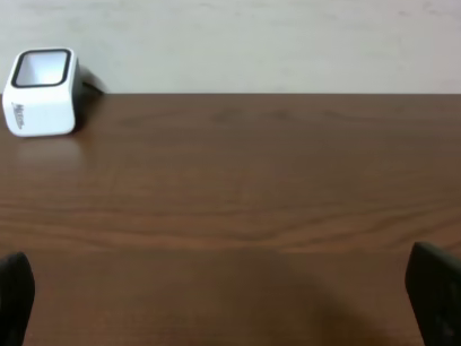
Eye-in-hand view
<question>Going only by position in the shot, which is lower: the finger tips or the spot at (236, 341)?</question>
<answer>The spot at (236, 341) is lower in the shot.</answer>
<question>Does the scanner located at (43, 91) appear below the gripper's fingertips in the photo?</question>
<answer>Nope.</answer>
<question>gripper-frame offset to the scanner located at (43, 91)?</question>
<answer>Go 21.7 cm left, 5.4 cm down and 37.9 cm forward.</answer>
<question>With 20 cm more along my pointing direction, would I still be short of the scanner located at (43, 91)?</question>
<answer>yep</answer>
